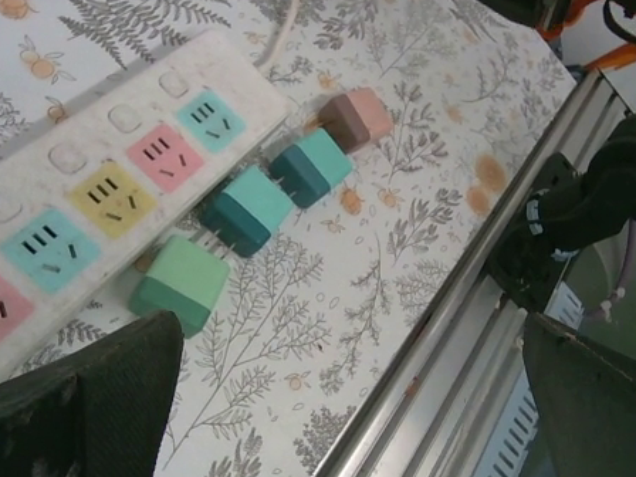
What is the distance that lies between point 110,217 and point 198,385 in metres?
0.106

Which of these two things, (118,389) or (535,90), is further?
(535,90)

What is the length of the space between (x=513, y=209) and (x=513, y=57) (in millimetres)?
203

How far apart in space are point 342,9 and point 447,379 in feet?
1.091

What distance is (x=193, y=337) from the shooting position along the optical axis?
33.0 centimetres

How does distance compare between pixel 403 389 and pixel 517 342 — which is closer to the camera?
pixel 403 389

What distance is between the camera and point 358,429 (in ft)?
1.190

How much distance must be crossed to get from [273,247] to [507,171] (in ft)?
0.918

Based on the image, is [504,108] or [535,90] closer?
[504,108]

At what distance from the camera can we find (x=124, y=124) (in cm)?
32.2

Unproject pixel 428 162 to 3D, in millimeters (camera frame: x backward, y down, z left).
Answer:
(-486, -66, -97)

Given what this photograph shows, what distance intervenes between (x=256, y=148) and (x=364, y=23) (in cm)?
19.0

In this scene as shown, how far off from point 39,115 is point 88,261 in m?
0.105

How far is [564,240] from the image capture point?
495 millimetres

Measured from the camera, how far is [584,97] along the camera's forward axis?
67.2 centimetres

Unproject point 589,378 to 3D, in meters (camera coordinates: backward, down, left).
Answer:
(-0.102, 0.027, -0.052)

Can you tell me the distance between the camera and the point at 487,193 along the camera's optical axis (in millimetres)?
512

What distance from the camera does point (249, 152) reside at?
366mm

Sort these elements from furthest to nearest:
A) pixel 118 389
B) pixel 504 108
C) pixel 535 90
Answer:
pixel 535 90 > pixel 504 108 > pixel 118 389

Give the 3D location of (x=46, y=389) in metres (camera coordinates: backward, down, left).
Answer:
(-0.091, 0.025, 0.044)

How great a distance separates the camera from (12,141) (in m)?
0.319

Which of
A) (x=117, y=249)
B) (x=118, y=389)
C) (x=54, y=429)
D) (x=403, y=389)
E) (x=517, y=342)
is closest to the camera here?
(x=54, y=429)

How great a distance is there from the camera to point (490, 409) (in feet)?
1.392
